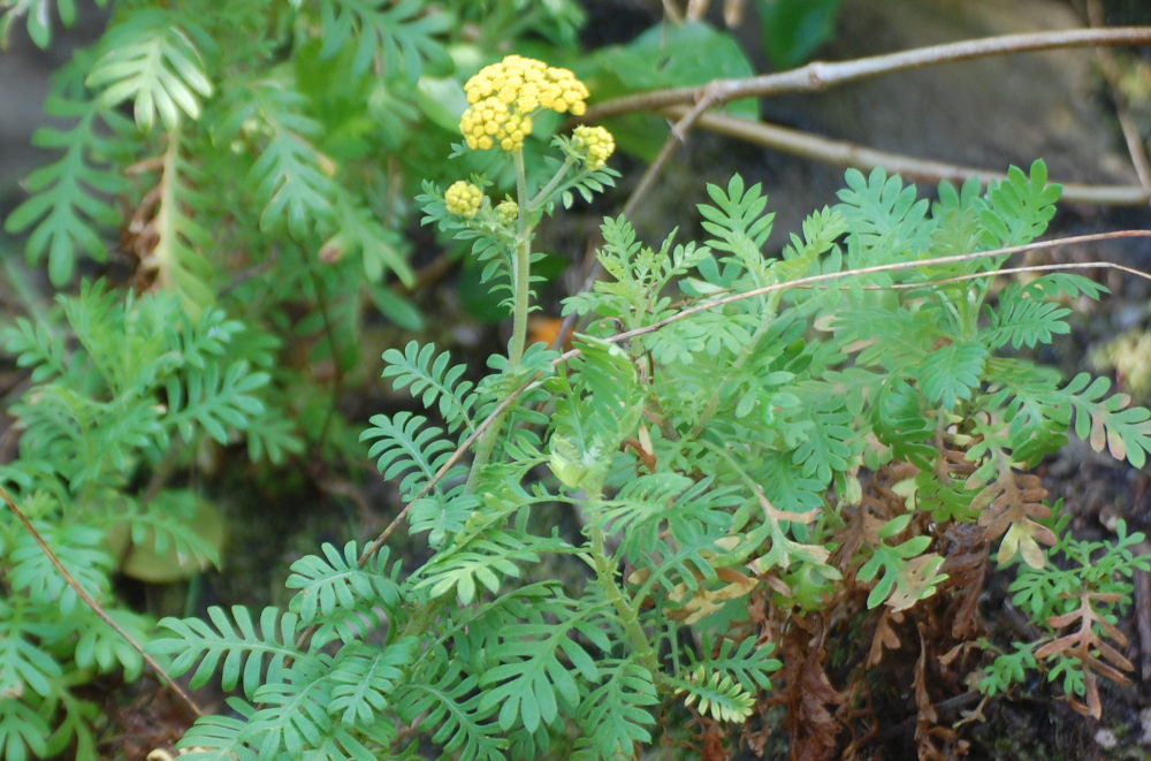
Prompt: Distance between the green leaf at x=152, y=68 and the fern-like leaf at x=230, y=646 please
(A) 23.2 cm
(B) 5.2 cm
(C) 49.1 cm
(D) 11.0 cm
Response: (A)

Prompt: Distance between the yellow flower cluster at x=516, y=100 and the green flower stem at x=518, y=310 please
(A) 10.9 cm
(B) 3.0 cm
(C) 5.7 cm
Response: (C)

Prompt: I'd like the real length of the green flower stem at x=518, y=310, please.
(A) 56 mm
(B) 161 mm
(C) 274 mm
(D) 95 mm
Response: (D)

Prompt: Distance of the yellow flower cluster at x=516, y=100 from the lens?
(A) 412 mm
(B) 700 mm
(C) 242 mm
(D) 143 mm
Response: (A)

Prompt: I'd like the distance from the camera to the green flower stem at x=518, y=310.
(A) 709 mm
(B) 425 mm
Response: (B)

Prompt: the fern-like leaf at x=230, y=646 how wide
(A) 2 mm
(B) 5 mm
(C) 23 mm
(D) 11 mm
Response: (C)

